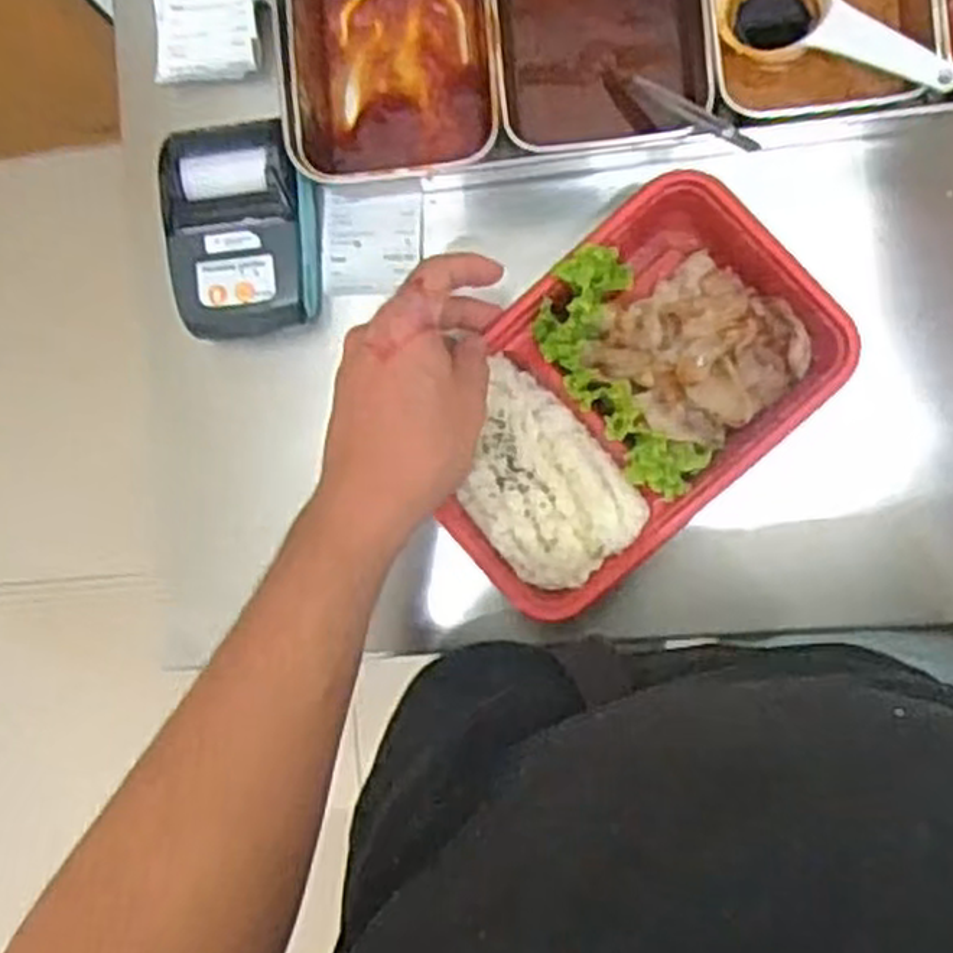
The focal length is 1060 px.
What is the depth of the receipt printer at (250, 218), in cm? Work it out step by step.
Opposite edges: (242, 122), (242, 339)
Physical size ≈ 11.8 cm
Size in the image = 339 − 122 = 217 px
Depth = focal length × physical size / size in the image = 1060 × 11.8 / 217 = 57.6 cm
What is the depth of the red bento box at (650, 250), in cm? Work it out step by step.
Opposite edges: (457, 545), (784, 249)
Physical size ≈ 22.7 cm
Size in the image = √((784 − 457)² + (545 − 249)²) = 441 px
Depth = focal length × physical size / size in the image = 1060 × 22.7 / 441 = 54.6 cm
